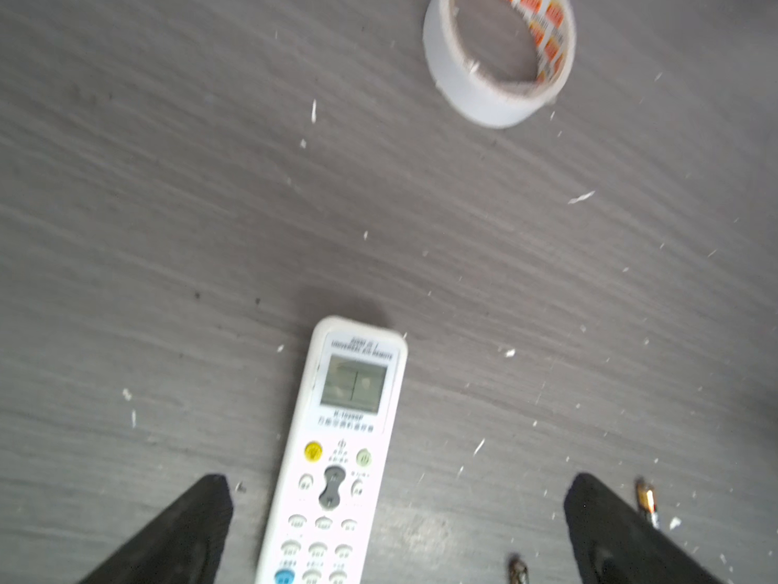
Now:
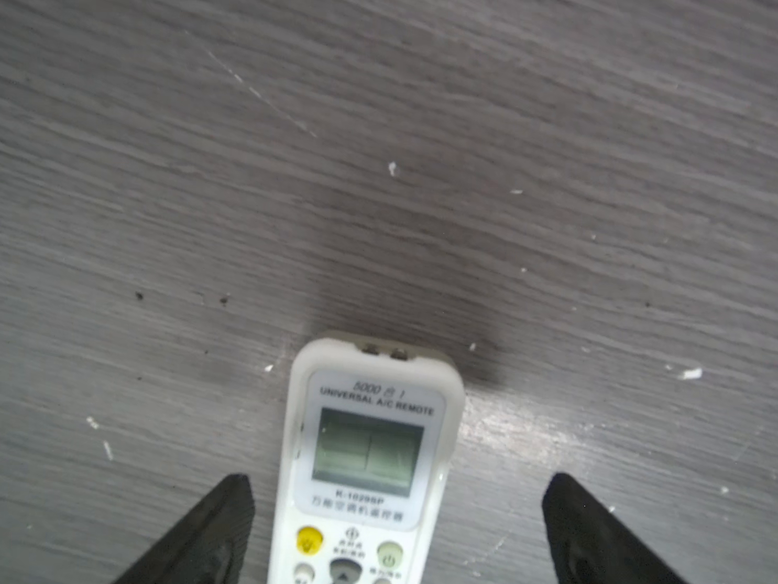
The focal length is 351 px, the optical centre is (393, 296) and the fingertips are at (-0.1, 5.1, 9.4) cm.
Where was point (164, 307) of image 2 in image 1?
[214, 304]
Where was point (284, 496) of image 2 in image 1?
[299, 418]
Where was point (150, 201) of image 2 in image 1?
[221, 236]
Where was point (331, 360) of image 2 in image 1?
[339, 324]
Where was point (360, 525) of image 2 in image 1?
[347, 437]
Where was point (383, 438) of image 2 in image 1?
[363, 376]
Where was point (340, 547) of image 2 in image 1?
[333, 456]
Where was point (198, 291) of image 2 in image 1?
[241, 294]
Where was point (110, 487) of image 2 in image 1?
[125, 456]
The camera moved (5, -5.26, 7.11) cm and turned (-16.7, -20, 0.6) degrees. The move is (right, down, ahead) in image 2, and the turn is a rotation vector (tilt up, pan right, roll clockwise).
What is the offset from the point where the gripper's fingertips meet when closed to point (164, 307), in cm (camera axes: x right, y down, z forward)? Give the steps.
In image 1: (214, 304)
Lens distortion: small
Corrected for the turn = (214, 304) rotated by (16.7, 20, -0.6) degrees = (347, 204)
Parallax in x = 347 - 164 = 183 px
Pixels from centre = 347 - 393 = -46 px
Depth = (focal length · move right - pixels from centre · move ahead) / parallax = (351 · 5 - (-46) · 7.11) / 183 = (1755 - (-327.06)) / 183 = 2082.06 / 183 = 11.4 cm
Right of the camera = (x - centre x) · depth / focal length = (164 - 393) · 11.4 / 351 = -7.4 cm
Down from the camera = (y - centre y) · depth / focal length = (307 - 296) · 11.4 / 351 = 0.4 cm
Offset = (right, down, depth) - fingertips = (-7.4, 0.4, 11.4) - (-0.1, 5.1, 9.4) = (-7.3, -4.7, 2.0) cm
Between the fingers? no
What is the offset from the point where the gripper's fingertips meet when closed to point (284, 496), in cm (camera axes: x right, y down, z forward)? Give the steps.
In image 1: (299, 418)
Lens distortion: small
Corrected for the turn = (299, 418) rotated by (16.7, 20, -0.6) degrees = (427, 309)
Parallax in y = 309 - 496 = -187 px
Pixels from centre = 309 - 296 = 13 px
Depth = (focal length · move down - pixels from centre · move ahead) / parallax = (351 · (-5.26) - 13 · 7.11) / (-187) = (-1846.26 - 92.43) / (-187) = -1938.69 / (-187) = 10.4 cm
Right of the camera ≈ -3.2 cm
Down from the camera ≈ 5.5 cm
Offset = (right, down, depth) - fingertips = (-3.2, 5.5, 10.4) - (-0.1, 5.1, 9.4) = (-3.1, 0.4, 1.0) cm
Between the fingers? maybe
